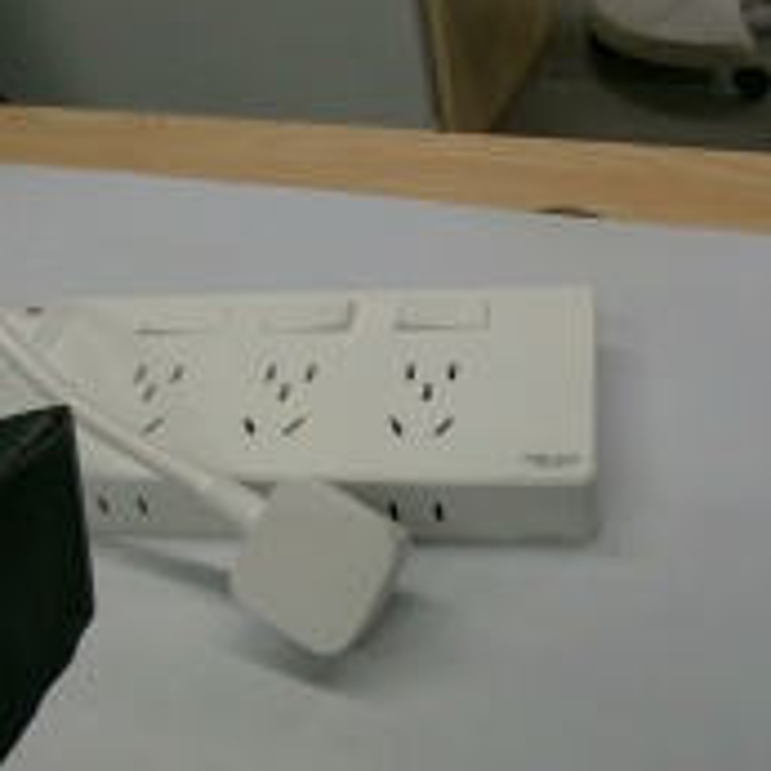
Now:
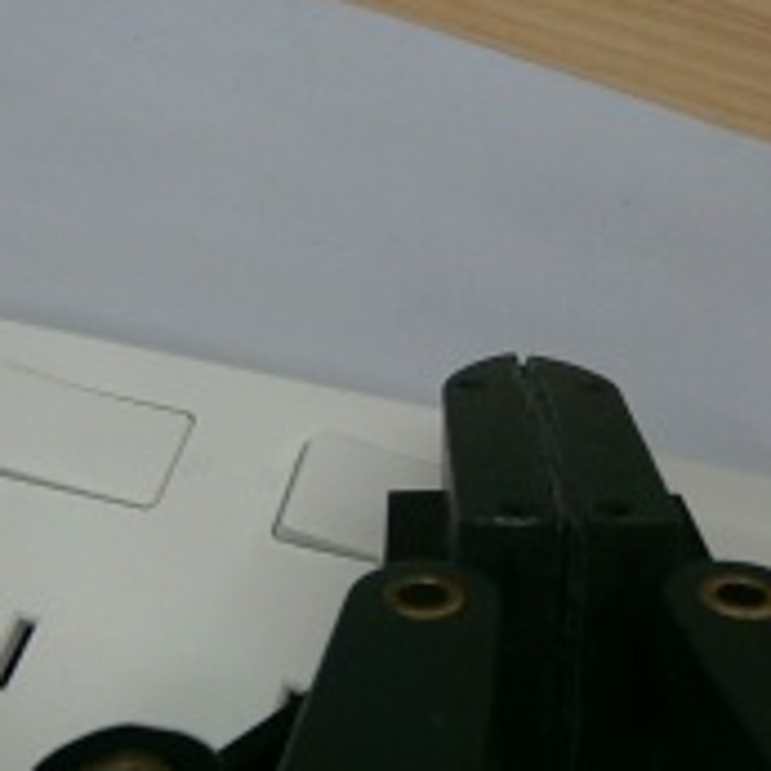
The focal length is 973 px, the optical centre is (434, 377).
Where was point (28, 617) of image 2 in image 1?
[180, 365]
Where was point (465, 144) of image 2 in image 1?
[341, 232]
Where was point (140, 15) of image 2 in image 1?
[186, 208]
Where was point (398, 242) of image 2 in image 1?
[313, 271]
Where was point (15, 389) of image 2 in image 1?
[164, 312]
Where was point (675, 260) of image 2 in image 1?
[434, 257]
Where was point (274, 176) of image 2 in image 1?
[256, 257]
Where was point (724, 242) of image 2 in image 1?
[456, 247]
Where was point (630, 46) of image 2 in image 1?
[433, 189]
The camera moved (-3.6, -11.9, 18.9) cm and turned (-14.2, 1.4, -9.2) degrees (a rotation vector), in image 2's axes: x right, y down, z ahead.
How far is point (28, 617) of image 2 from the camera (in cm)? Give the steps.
In image 1: (180, 365)
Lens distortion: small
With the camera's turn undone = (180, 365) rotated by (14.2, -1.4, 9.2) degrees = (169, 73)
Disparity in y = 73 - 617 = -544 px
Pixels from centre = 73 - 377 = -304 px
Depth = (focal length * move down - pixels from centre * move ahead) / disparity = (973 * (-11.9) - (-304) * 18.9) / (-544) = (-11578.7 - (-5745.6)) / (-544) = -5833.1 / (-544) = 10.7 cm
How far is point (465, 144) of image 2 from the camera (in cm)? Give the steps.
In image 1: (341, 232)
Lens distortion: small
With the camera's turn undone = (341, 232) rotated by (14.2, -1.4, 9.2) degrees = (356, -46)
Disparity in y = -46 - 144 = -190 px
Pixels from centre = -46 - 377 = -423 px
Depth = (focal length * move down - pixels from centre * move ahead) / disparity = (973 * (-11.9) - (-423) * 18.9) / (-190) = (-11578.7 - (-7994.7)) / (-190) = -3584 / (-190) = 18.9 cm
